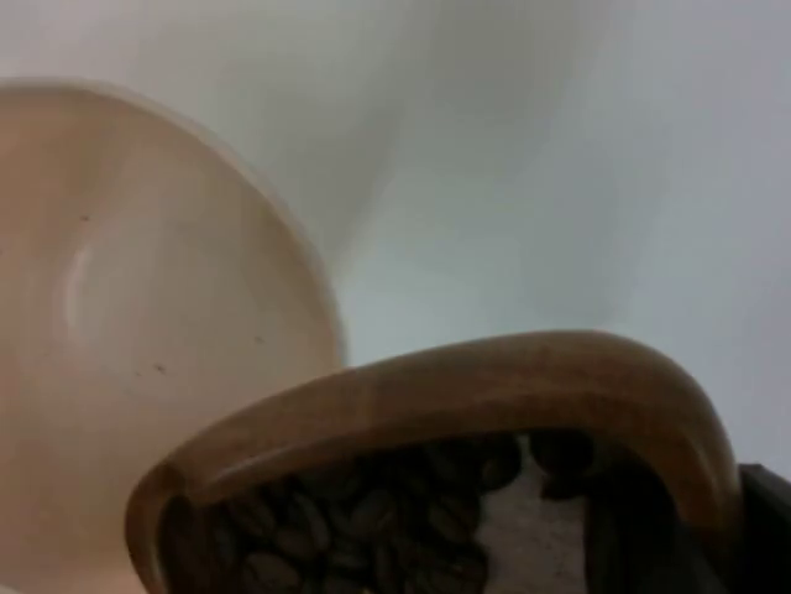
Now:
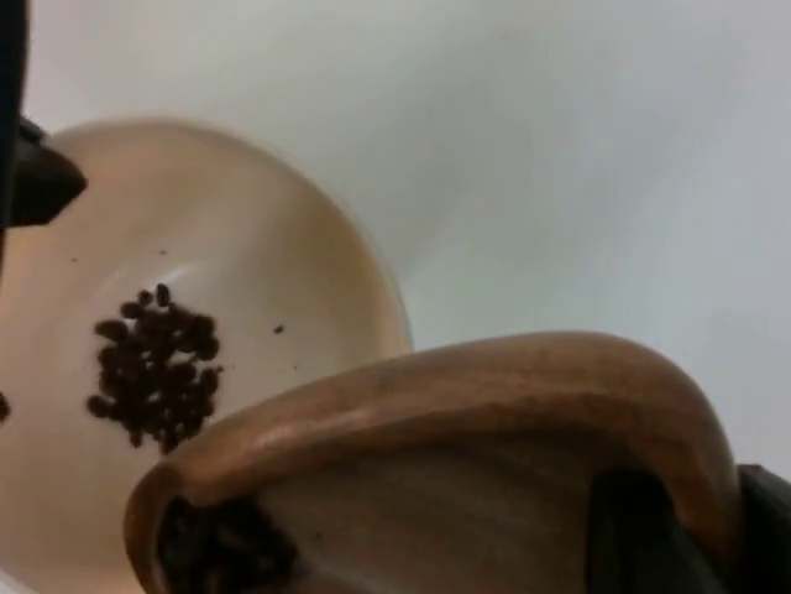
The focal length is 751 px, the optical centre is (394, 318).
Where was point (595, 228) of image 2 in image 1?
[600, 62]
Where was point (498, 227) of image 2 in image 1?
[487, 92]
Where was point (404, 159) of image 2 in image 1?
[363, 44]
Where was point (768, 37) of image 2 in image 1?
out of view
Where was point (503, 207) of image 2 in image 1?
[487, 67]
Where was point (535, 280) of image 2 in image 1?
[544, 142]
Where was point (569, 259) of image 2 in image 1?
[577, 107]
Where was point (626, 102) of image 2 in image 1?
out of view
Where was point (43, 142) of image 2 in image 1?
out of view
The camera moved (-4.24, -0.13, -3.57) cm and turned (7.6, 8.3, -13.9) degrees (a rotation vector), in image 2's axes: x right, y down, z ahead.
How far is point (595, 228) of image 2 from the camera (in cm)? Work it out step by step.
Same point in image 1: (600, 62)
Lens distortion: small
Without the rotation = (600, 62) rotated by (-7.6, -8.3, 13.9) degrees = (523, 215)
Shift in x = 523 - 595 = -72 px
Pixels from centre = 523 - 394 = 129 px
Depth = (focal length × move right - pixels from centre × move ahead) / shift = (751 × (-4.24) - 129 × (-3.57)) / (-72) = (-3184.24 - (-460.53)) / (-72) = -2723.71 / (-72) = 37.8 cm
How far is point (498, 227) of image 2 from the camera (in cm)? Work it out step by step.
Same point in image 1: (487, 92)
Lens distortion: small
Without the rotation = (487, 92) rotated by (-7.6, -8.3, 13.9) degrees = (415, 213)
Shift in x = 415 - 498 = -83 px
Pixels from centre = 415 - 394 = 21 px
Depth = (focal length × move right - pixels from centre × move ahead) / shift = (751 × (-4.24) - 21 × (-3.57)) / (-83) = (-3184.24 - (-74.97)) / (-83) = -3109.27 / (-83) = 37.5 cm
